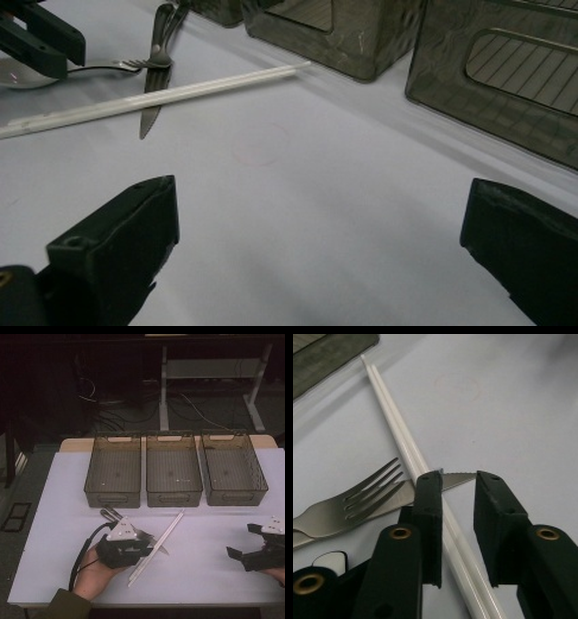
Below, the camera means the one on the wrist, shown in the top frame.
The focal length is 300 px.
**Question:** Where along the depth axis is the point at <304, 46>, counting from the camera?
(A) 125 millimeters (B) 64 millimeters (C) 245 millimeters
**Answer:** (C)

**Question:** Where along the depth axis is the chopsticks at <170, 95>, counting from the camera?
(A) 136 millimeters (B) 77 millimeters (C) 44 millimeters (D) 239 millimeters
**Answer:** (D)

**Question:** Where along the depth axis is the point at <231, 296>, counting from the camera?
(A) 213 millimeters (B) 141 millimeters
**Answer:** (B)

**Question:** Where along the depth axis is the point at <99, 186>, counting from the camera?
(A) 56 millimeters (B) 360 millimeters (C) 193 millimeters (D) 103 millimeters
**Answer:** (C)

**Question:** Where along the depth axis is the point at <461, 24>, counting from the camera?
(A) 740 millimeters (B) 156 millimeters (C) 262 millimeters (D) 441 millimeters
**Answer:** (B)

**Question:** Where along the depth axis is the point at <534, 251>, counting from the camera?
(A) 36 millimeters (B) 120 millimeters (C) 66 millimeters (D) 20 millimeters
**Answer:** (C)

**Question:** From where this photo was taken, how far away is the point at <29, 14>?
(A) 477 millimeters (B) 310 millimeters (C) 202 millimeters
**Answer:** (C)

